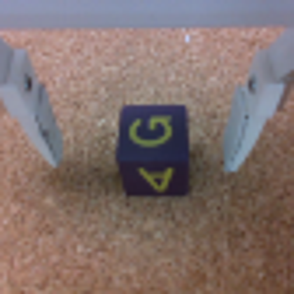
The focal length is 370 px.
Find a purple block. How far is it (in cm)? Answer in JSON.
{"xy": [152, 152], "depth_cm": 17.2}
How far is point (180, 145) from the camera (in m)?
0.172
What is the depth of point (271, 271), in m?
0.188
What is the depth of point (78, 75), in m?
0.265
